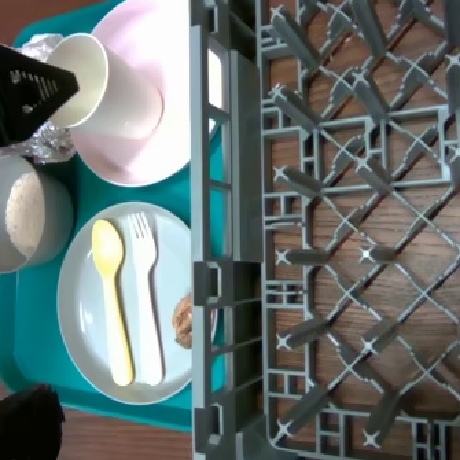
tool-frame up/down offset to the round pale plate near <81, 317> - 7.3 inches down
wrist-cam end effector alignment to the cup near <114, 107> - 5.0 inches to the left / 0.9 inches up
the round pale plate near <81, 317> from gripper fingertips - 16.1 inches
